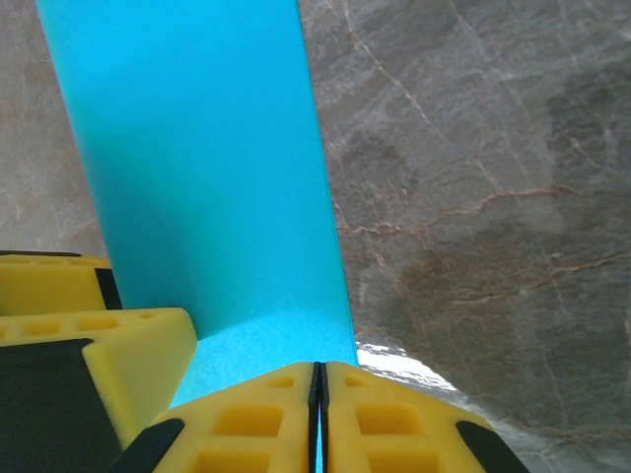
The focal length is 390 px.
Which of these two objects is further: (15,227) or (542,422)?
(15,227)

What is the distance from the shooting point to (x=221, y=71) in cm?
10.1

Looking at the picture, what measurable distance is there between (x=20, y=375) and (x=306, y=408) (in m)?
0.06

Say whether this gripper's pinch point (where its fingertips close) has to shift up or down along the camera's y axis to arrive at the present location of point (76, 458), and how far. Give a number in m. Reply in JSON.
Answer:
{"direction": "down", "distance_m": 0.017}

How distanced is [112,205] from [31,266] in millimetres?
54

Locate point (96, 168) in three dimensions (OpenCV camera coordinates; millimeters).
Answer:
(-69, -20, 118)

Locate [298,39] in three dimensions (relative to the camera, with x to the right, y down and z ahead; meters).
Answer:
(-0.005, -0.049, 0.097)

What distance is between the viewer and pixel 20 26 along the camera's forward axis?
19.1 cm

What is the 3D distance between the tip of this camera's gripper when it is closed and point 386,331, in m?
0.02

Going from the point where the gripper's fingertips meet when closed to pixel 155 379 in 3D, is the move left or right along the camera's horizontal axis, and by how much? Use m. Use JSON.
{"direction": "left", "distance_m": 0.045}

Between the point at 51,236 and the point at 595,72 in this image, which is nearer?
the point at 595,72

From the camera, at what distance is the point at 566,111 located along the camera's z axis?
69 mm

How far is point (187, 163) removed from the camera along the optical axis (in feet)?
0.35

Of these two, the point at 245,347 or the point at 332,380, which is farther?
the point at 245,347

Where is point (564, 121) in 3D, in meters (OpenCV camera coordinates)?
(0.045, -0.020, 0.070)

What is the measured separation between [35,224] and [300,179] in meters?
0.21

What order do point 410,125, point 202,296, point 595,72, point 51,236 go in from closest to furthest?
point 595,72 < point 410,125 < point 202,296 < point 51,236

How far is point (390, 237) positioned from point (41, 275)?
0.13 m

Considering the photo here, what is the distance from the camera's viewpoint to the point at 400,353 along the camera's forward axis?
3.96 inches

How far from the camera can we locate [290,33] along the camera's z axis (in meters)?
0.10

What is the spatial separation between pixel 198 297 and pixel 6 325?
4.8 cm

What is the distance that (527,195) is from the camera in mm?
76

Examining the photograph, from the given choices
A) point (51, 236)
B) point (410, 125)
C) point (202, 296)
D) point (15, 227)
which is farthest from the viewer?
point (15, 227)

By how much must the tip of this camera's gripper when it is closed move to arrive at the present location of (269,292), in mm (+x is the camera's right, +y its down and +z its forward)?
(-15, -18, 22)

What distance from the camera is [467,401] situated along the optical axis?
0.303 feet

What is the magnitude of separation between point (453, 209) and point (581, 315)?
0.03 metres

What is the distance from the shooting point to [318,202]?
10.4 centimetres
